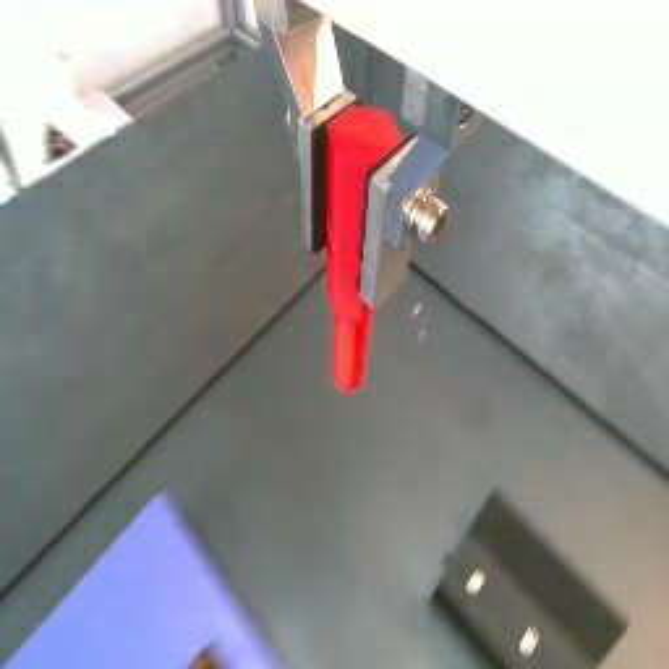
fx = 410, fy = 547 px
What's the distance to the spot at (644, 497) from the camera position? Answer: 39.6cm
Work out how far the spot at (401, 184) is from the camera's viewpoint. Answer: 11.2cm
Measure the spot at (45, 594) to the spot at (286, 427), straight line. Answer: 23.9cm
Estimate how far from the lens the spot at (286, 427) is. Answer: 43.2cm
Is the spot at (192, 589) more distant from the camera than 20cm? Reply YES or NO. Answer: YES
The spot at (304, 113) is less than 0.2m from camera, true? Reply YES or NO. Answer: YES
